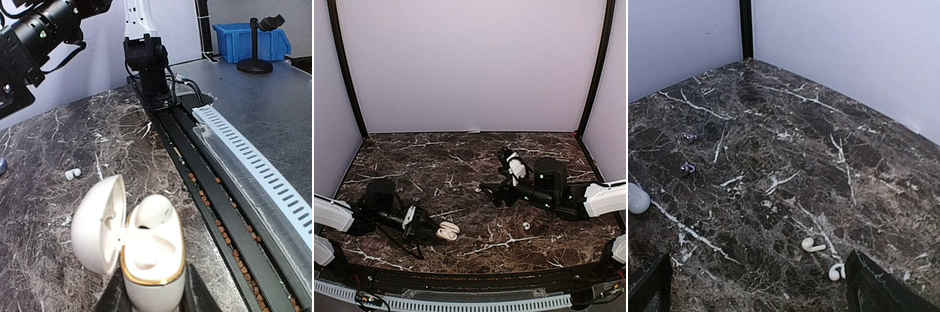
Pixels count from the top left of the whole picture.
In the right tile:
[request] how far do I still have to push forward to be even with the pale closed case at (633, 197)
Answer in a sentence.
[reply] The gripper's remaining advance to be level with the pale closed case at (633, 197) is 18.7 cm.
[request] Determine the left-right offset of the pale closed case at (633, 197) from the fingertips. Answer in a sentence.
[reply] Taken left-right from the claw, the pale closed case at (633, 197) is located 18.7 cm left.
